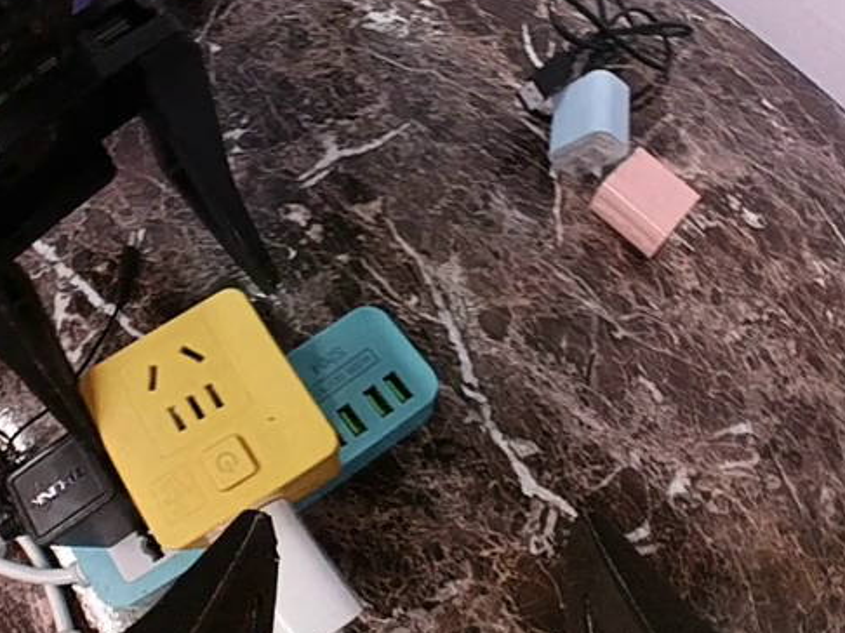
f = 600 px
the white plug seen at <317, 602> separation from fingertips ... 7.6 centimetres
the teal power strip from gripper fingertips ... 13.2 centimetres
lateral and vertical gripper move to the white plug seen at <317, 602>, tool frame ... left 3.0 centimetres, down 6.6 centimetres
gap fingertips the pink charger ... 22.9 centimetres
